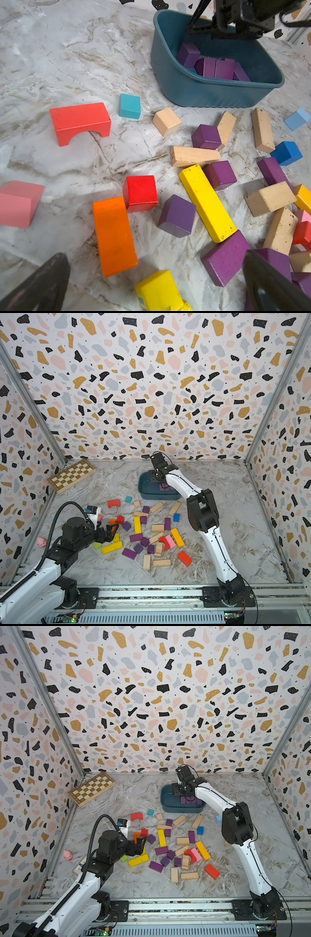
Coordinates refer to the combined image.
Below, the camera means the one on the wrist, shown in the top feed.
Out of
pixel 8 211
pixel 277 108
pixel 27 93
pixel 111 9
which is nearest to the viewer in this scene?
pixel 8 211

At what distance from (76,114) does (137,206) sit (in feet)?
0.377

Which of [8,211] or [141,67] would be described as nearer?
[8,211]

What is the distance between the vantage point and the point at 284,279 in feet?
0.231

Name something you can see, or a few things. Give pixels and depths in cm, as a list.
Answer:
- orange bar [114,236]: 15.0 cm
- purple slab [224,258]: 18.5 cm

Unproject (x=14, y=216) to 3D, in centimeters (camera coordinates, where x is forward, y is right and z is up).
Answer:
(15.1, -12.2, -4.9)

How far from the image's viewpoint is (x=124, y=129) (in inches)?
9.25

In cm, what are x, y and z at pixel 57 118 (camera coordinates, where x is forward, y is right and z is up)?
(18.3, -10.2, 3.6)

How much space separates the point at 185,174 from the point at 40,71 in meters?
0.232

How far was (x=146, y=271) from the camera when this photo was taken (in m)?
0.168

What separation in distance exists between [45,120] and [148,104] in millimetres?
139

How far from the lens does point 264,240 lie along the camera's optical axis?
8.84 inches

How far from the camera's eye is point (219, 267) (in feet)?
0.586

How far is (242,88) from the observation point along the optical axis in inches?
11.17

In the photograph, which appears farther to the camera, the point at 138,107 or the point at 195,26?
the point at 195,26

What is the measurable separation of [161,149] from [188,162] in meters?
0.041

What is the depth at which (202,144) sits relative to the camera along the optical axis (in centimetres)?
23.6

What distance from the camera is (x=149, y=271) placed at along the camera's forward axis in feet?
0.554
